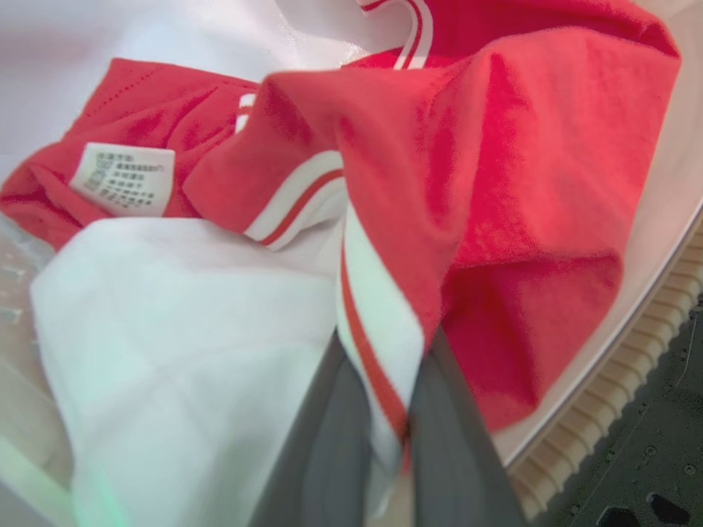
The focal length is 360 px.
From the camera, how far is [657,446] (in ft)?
0.650

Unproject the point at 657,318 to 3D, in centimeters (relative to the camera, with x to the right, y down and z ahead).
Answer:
(7.9, 1.4, 8.7)

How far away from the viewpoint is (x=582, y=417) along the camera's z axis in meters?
0.086

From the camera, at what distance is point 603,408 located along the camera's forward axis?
0.275 ft

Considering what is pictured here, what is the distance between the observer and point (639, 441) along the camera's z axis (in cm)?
20.3

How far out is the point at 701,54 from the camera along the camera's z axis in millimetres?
109

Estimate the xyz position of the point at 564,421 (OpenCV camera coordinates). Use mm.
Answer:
(54, 40, 88)

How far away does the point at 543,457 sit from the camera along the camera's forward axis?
8.6 centimetres

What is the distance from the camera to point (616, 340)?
9.0cm

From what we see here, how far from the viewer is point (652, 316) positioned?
0.287ft

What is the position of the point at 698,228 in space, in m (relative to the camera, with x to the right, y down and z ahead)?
(0.097, -0.010, 0.091)

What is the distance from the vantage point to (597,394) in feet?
0.282
